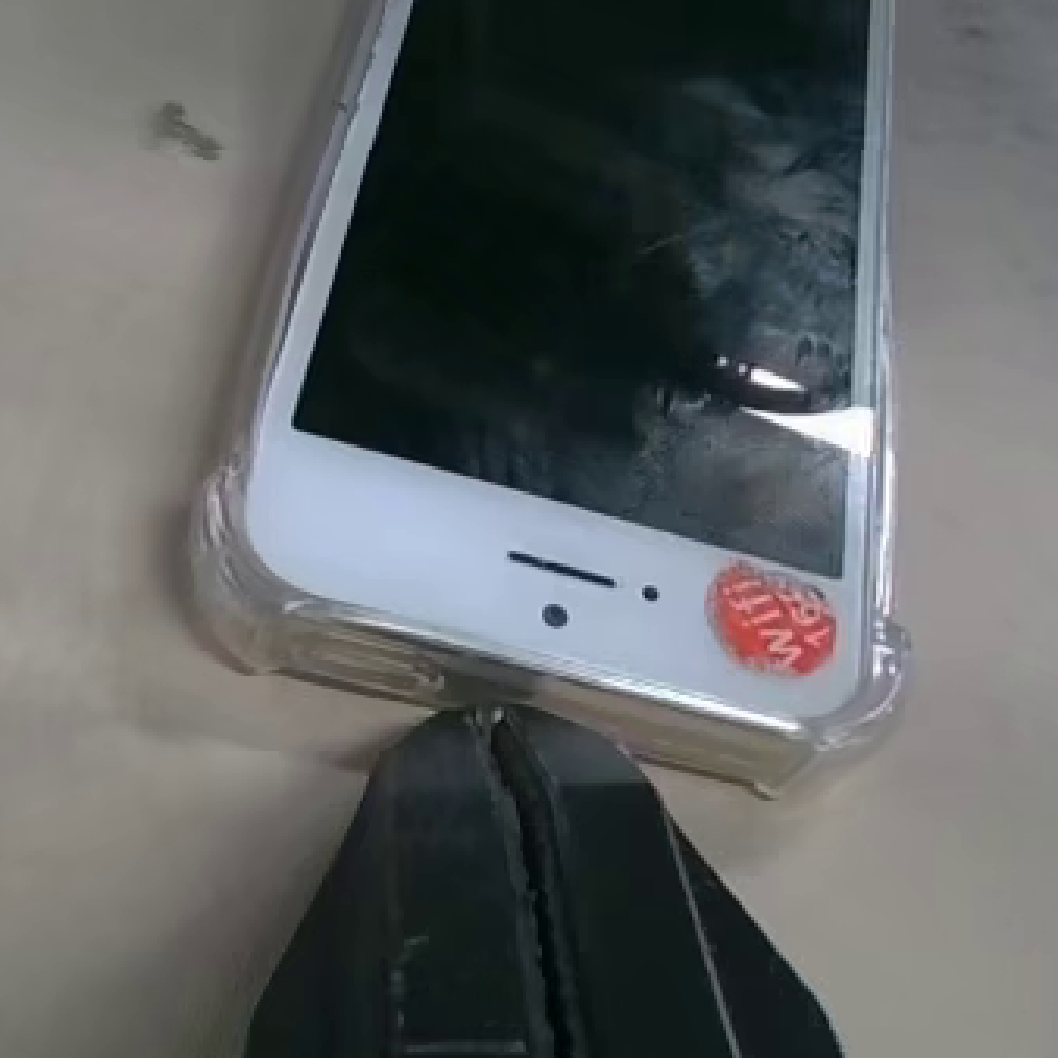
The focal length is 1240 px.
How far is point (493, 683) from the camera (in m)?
0.100
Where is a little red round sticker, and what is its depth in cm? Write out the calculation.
Position in the image: (774, 621)
Edges: (708, 600), (833, 650)
Apparent span = √((833 - 708)² + (650 - 600)²) = 135 px
Physical span ≈ 1.2 cm
Distance from the camera = focal length × physical span / apparent span = 1240 × 1.2 / 135 = 11.0 cm
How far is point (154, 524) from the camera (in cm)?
10.0
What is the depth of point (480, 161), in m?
0.120
